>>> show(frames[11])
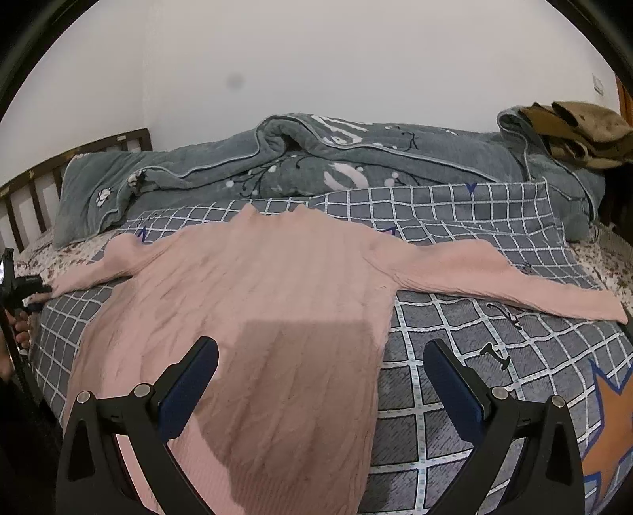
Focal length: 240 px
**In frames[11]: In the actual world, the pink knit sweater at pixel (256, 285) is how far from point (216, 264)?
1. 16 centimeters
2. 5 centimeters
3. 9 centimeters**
3.

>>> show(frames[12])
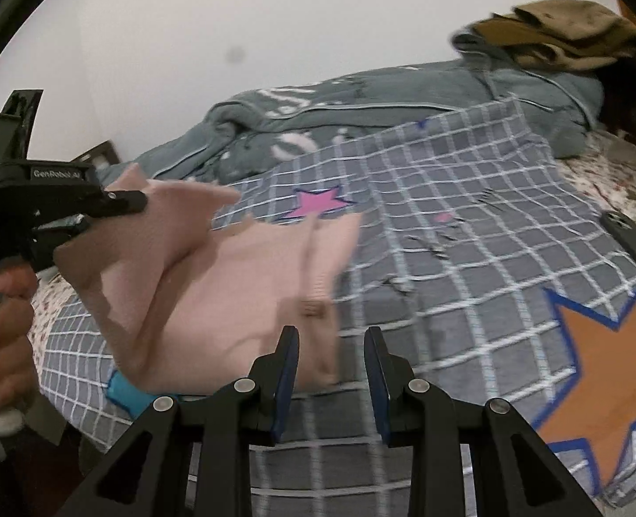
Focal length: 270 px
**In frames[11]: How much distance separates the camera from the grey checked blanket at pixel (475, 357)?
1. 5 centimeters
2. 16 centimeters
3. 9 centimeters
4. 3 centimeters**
2.

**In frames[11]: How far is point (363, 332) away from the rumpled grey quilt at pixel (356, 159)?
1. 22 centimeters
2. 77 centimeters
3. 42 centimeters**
3.

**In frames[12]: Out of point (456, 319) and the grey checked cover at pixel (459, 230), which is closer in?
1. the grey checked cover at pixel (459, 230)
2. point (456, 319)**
2.

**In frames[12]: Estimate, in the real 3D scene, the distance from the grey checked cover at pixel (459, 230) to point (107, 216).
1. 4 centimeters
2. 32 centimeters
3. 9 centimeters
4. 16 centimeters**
2.

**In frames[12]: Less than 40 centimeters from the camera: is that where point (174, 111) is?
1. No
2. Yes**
1.

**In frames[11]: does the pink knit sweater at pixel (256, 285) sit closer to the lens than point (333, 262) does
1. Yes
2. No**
1.

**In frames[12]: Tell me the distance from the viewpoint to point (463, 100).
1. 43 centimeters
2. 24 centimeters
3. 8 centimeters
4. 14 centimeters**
1.

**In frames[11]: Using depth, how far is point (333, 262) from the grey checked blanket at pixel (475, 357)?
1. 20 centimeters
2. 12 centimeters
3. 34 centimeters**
1.

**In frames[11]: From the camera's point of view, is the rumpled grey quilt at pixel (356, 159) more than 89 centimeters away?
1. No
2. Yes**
1.

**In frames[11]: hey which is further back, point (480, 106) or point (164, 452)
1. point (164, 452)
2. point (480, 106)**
2.

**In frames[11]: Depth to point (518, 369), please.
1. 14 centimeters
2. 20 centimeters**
1.

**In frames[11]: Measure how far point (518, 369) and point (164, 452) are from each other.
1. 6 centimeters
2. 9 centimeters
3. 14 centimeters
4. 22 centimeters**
4.

